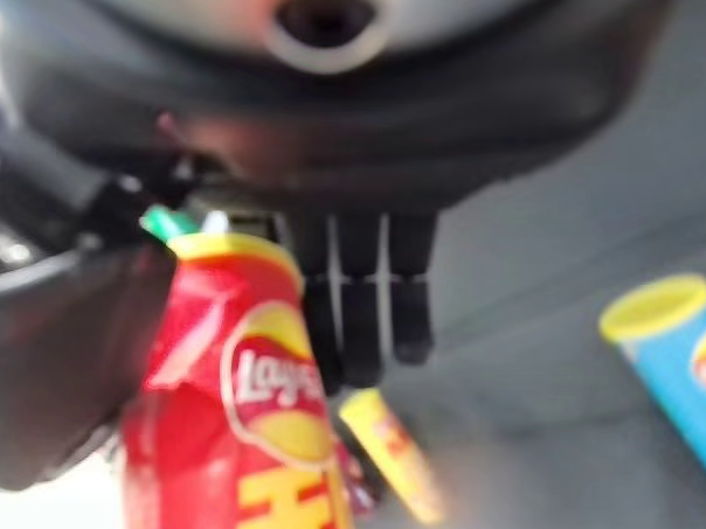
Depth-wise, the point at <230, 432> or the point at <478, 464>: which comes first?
the point at <230, 432>

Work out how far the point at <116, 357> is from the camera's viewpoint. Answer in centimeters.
7.3 centimetres

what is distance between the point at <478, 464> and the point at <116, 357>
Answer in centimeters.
64.5 centimetres

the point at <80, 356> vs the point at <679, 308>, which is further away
the point at <679, 308>

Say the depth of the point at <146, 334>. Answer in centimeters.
7.9 centimetres

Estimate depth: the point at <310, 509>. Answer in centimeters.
8.3 centimetres

